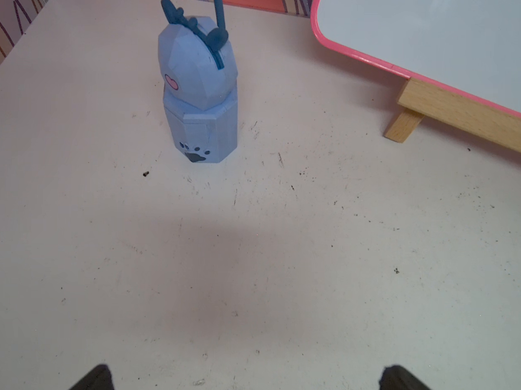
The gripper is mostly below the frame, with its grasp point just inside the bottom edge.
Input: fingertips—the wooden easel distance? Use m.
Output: 0.249 meters
